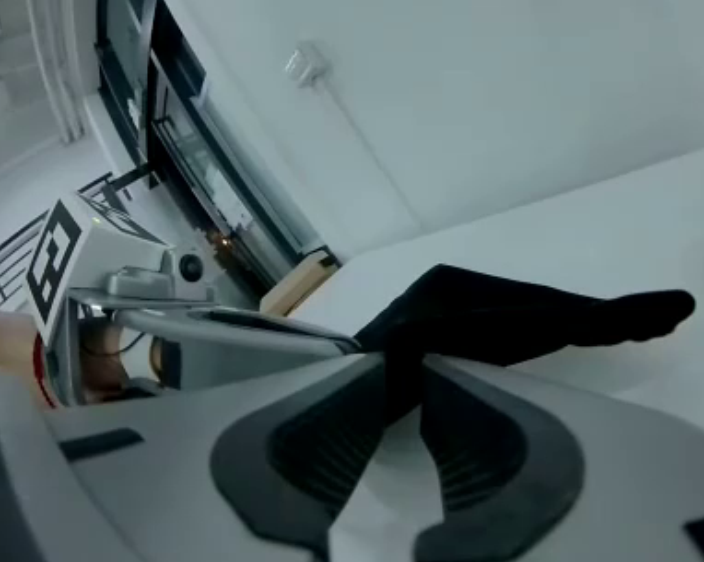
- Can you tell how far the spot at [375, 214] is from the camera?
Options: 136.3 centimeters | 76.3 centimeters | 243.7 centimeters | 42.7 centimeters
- 76.3 centimeters
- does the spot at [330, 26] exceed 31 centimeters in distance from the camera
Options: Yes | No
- Yes
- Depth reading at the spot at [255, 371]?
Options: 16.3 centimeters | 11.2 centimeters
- 11.2 centimeters
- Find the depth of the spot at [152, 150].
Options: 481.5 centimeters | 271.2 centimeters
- 271.2 centimeters
